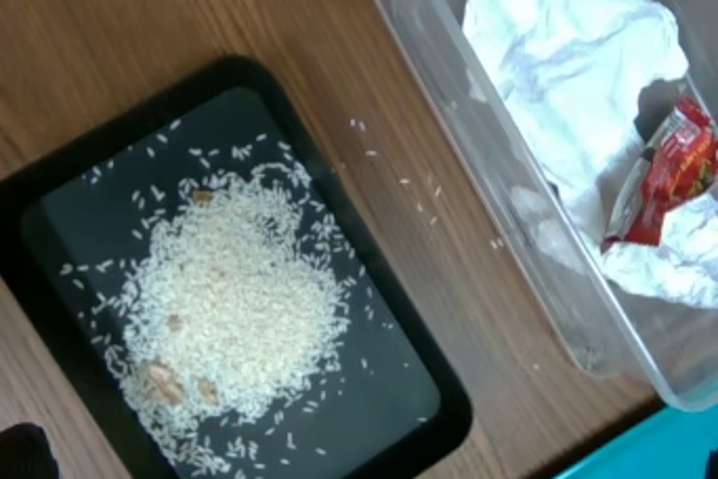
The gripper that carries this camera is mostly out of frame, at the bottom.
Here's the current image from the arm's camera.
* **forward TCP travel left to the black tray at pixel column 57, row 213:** 29.8 cm
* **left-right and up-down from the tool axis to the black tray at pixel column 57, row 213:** left by 19.8 cm; down by 10.2 cm
